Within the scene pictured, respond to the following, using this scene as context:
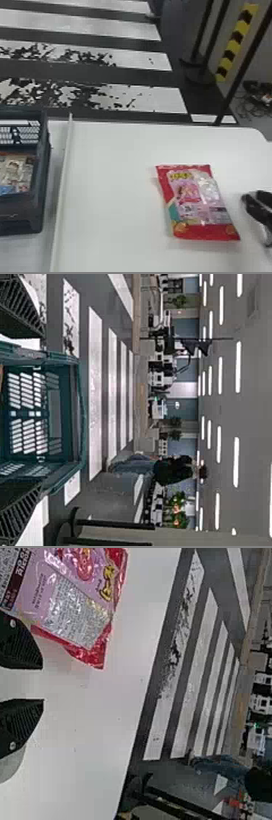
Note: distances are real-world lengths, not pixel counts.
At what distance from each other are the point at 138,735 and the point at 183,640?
3.907 feet

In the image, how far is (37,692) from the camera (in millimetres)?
305

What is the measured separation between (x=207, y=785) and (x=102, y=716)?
5.495m

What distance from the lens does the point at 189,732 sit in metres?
3.514

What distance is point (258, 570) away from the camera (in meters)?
6.279

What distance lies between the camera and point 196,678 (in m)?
3.369

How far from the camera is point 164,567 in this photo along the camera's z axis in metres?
0.547

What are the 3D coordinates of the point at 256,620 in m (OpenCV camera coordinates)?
(2.999, -1.602, 6.305)

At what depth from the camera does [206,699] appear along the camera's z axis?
4000mm

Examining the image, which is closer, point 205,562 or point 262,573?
point 205,562

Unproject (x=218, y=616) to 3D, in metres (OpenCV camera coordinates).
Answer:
(1.236, -1.022, 3.795)

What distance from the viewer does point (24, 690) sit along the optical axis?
0.941ft

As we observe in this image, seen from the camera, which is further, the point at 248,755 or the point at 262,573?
the point at 248,755

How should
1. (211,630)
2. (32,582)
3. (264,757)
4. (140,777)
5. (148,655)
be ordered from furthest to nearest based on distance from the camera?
(264,757)
(211,630)
(140,777)
(148,655)
(32,582)

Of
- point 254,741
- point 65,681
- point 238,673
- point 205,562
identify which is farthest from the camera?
point 254,741

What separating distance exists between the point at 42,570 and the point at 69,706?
195mm

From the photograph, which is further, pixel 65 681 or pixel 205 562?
pixel 205 562

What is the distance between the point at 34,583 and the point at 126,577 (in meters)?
0.246

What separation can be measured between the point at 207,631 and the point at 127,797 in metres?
2.447

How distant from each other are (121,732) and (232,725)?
6.481 metres

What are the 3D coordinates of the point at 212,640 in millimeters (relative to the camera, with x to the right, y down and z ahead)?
(1139, -656, 3762)

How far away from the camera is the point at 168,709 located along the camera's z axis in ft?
8.838

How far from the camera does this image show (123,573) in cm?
36.3
